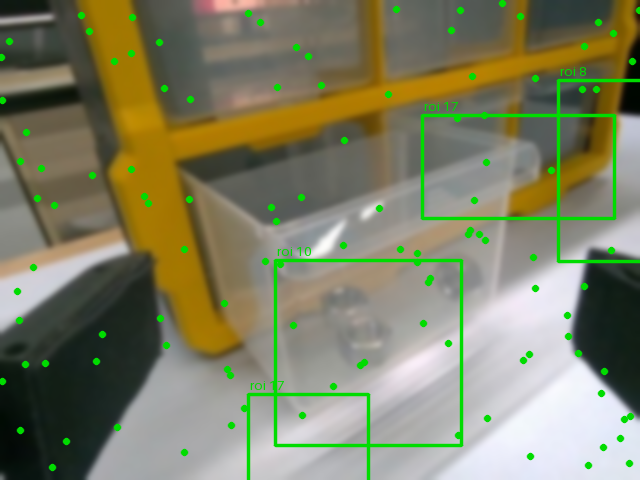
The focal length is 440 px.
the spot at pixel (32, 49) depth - 137.8 centimetres
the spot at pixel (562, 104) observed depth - 34.6 centimetres
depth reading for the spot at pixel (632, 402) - 7.4 centimetres
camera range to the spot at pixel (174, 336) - 25.3 centimetres
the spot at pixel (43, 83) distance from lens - 115.7 centimetres
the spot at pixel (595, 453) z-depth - 16.4 centimetres
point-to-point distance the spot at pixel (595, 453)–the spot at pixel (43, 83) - 140.1 centimetres
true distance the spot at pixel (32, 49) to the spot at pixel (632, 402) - 174.9 centimetres
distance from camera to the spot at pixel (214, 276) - 20.2 centimetres
